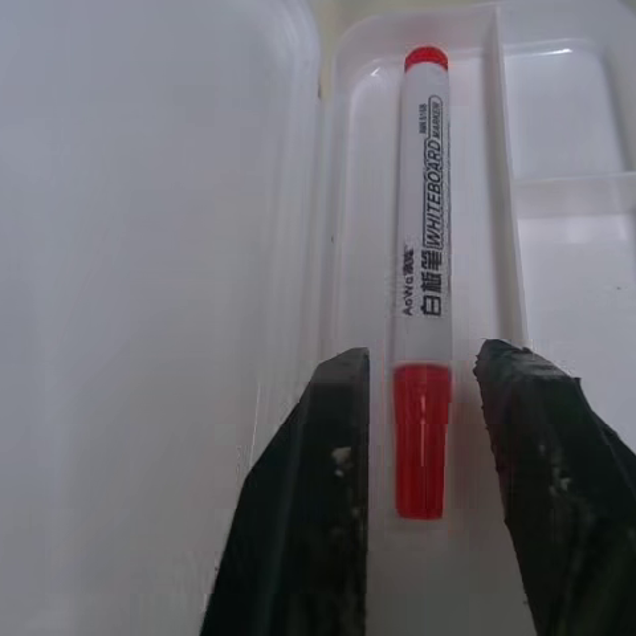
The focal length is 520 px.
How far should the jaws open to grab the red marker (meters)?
0.013
